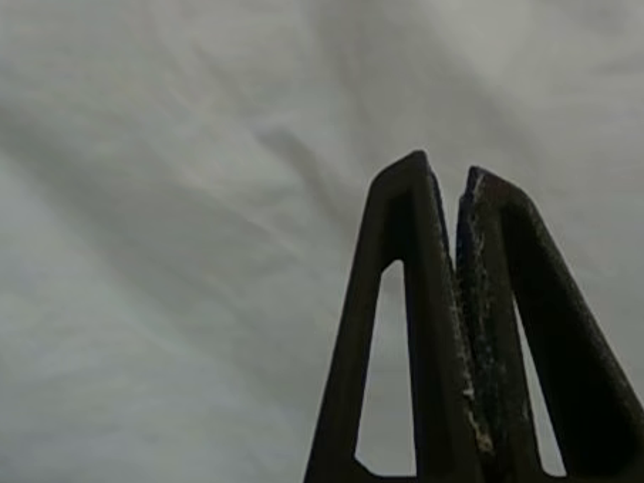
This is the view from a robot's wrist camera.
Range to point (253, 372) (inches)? Depth: 12.4 in.
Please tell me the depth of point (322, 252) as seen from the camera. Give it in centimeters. It's 30.0 cm away.
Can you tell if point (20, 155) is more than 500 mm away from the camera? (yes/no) no
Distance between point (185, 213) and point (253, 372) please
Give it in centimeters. 5.8 cm
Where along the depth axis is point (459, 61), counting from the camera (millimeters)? Looks like 289 mm.
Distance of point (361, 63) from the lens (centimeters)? 29.6 cm.
